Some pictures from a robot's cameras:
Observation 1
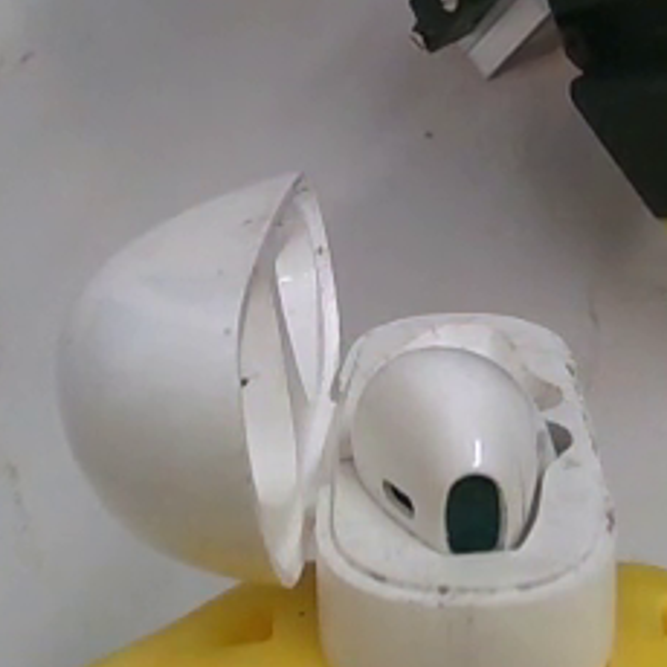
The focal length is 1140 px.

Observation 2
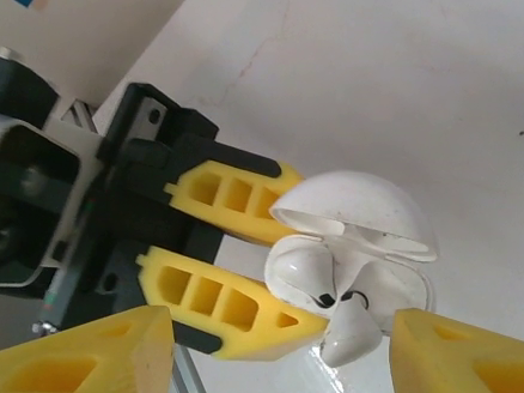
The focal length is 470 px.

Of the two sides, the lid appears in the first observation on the left.
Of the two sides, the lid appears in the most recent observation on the right.
